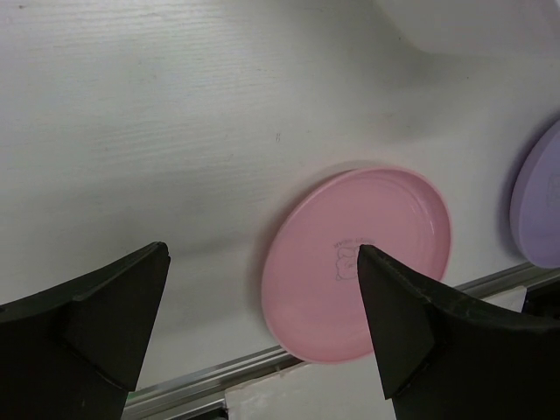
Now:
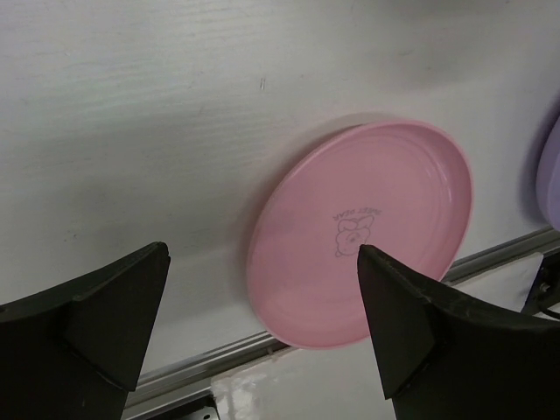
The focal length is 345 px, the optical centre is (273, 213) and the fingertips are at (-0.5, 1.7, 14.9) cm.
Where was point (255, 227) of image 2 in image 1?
[268, 250]
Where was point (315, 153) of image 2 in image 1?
[319, 190]
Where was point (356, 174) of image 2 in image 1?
[352, 209]
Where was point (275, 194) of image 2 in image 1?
[285, 223]
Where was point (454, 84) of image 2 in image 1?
[430, 138]
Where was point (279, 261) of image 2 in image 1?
[288, 282]
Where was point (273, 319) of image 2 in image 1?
[283, 334]
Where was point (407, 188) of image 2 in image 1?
[395, 221]
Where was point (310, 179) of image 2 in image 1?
[314, 212]
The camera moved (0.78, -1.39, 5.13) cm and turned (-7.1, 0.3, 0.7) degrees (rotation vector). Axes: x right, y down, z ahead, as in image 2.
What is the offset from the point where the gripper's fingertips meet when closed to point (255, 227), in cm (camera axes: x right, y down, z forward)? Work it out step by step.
Match in image 1: (268, 250)
Lens distortion: small
Without the rotation = (268, 250) rotated by (7.1, -0.3, -0.7) degrees = (266, 207)
Disparity in y = 207 - 227 = -20 px
Pixels from centre = 207 - 213 = -6 px
Depth = (focal length × move down - pixels from centre × move ahead) / disparity = (345 × (-1.39) - (-6) × 5.13) / (-20) = (-479.55 - (-30.78)) / (-20) = -448.77 / (-20) = 22.4 cm
Right of the camera = (x - centre x) × depth / focal length = (255 - 273) × 22.4 / 345 = -1.2 cm
Down from the camera = (y - centre y) × depth / focal length = (227 - 213) × 22.4 / 345 = 0.9 cm
Offset = (right, down, depth) - fingertips = (-1.2, 0.9, 22.4) - (-0.5, 1.7, 14.9) = (-0.7, -0.8, 7.5) cm
Between the fingers? no
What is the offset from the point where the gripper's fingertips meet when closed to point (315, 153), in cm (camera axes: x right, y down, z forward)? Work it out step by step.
Match in image 1: (319, 190)
Lens distortion: small
Without the rotation = (319, 190) rotated by (7.1, -0.3, -0.7) degrees = (317, 146)
Disparity in y = 146 - 153 = -7 px, too small to triangulate
Estimated depth ≈ 21.1 cm
Right of the camera = (x - centre x) × depth / focal length = (315 - 273) × 21.1 / 345 = 2.6 cm
Down from the camera = (y - centre y) × depth / focal length = (153 - 213) × 21.1 / 345 = -3.7 cm
Offset = (right, down, depth) - fingertips = (2.6, -3.7, 21.1) - (-0.5, 1.7, 14.9) = (3.1, -5.4, 6.2) cm
Between the fingers? no
